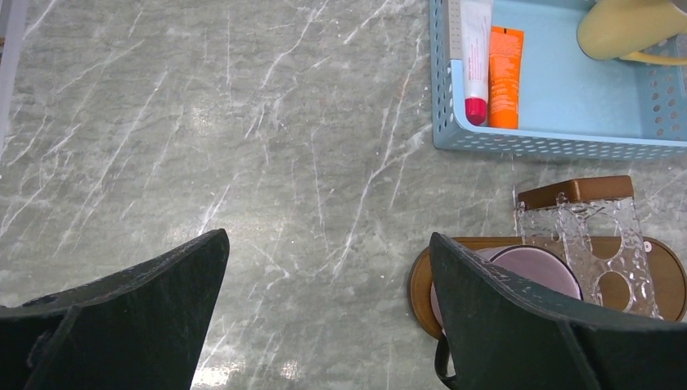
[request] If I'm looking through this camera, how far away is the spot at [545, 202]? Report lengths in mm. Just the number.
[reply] 334
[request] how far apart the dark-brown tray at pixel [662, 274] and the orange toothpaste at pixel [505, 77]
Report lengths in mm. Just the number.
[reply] 267
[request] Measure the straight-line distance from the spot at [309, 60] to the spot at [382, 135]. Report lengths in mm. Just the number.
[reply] 111
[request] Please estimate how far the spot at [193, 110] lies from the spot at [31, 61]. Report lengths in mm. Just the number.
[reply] 155
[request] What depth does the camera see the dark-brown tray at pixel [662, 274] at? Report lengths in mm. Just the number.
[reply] 371
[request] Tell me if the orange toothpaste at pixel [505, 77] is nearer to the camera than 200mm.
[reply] nope
